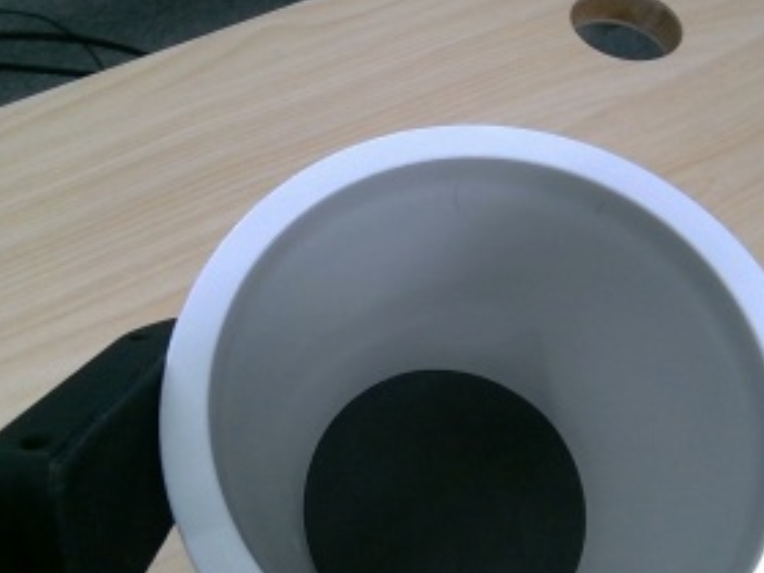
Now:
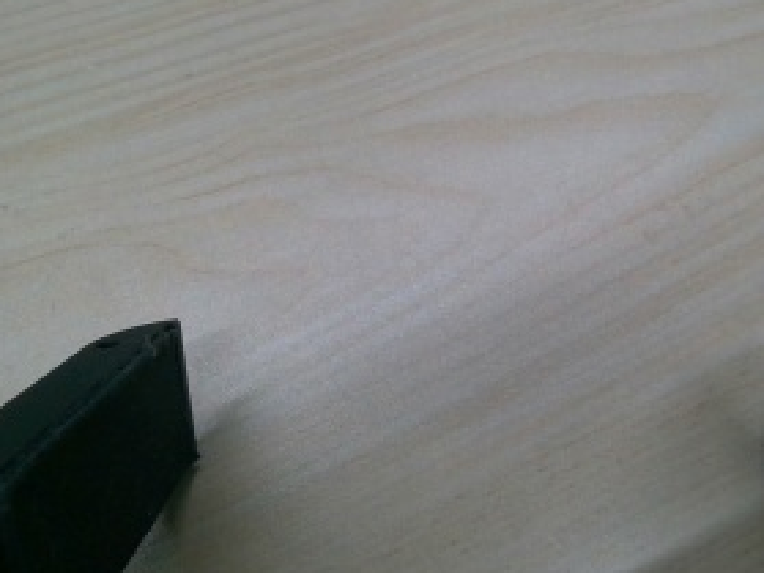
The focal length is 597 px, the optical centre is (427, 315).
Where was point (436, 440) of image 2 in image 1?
out of view
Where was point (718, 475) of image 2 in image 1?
out of view
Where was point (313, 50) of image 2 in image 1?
out of view
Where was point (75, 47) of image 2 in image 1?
out of view
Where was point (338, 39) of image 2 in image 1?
out of view
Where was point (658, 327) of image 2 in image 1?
out of view
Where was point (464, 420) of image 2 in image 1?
out of view
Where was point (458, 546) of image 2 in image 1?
out of view
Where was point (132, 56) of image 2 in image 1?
out of view
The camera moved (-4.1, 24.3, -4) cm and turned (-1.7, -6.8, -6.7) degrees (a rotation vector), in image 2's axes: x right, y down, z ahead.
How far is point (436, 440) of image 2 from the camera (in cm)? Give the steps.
Same point in image 1: out of view, so can't triangulate
Depth ~ 9.9 cm
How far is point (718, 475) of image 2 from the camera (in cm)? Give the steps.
Same point in image 1: out of view, so can't triangulate
Depth ~ 9.6 cm
